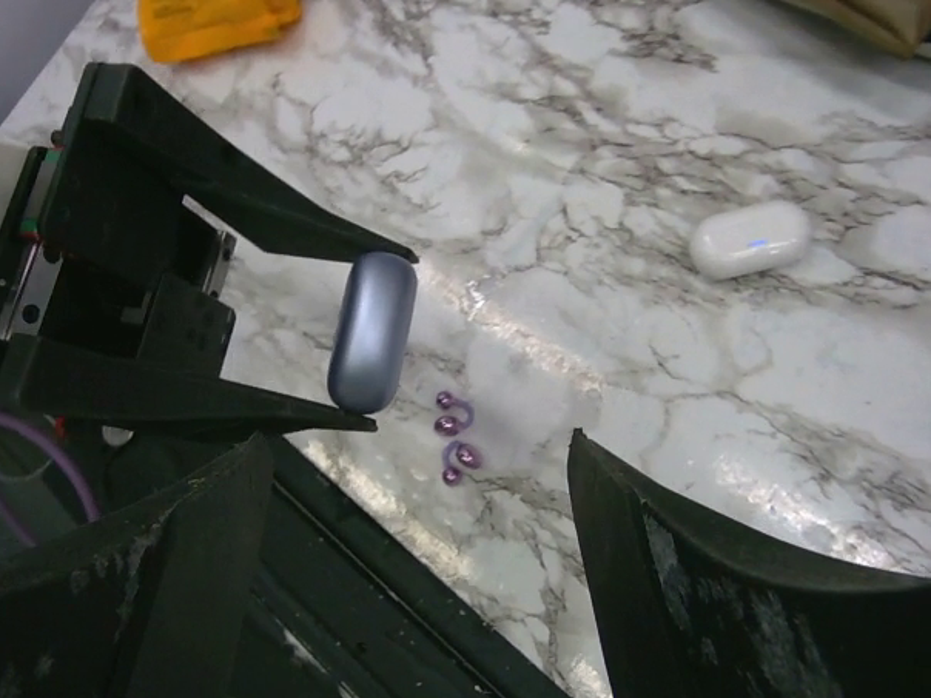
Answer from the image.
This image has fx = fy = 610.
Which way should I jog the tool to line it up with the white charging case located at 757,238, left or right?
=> right
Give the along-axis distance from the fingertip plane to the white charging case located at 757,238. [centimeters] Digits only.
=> 20.2
